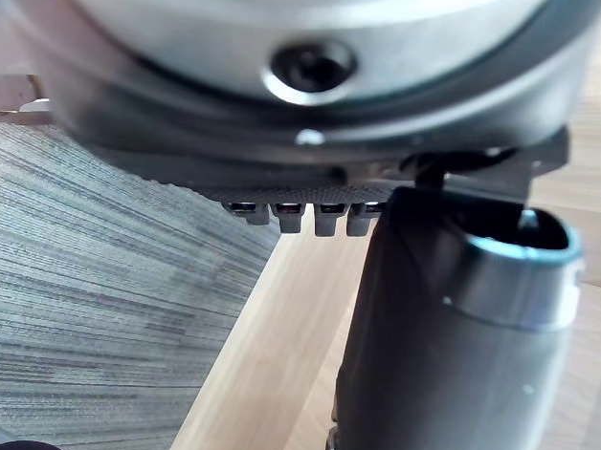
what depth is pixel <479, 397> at Close to 0.040 m.
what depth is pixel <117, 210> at Close to 0.516 m.
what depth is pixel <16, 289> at Close to 0.445 m.
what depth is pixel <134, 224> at Close to 0.539 m.
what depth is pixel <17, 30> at Close to 0.045 m.
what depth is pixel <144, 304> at Close to 0.580 m.
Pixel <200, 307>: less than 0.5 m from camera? no
